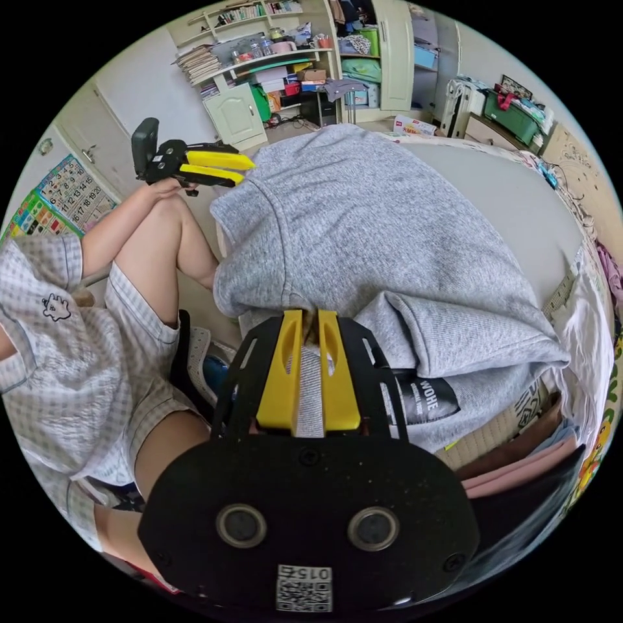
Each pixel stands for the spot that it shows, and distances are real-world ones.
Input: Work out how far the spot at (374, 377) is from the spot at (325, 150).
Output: 426mm
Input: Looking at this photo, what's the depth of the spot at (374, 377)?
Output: 74mm
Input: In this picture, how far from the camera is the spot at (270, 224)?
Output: 236mm
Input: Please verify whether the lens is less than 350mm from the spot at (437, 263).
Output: yes
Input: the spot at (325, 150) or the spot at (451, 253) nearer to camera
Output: the spot at (451, 253)
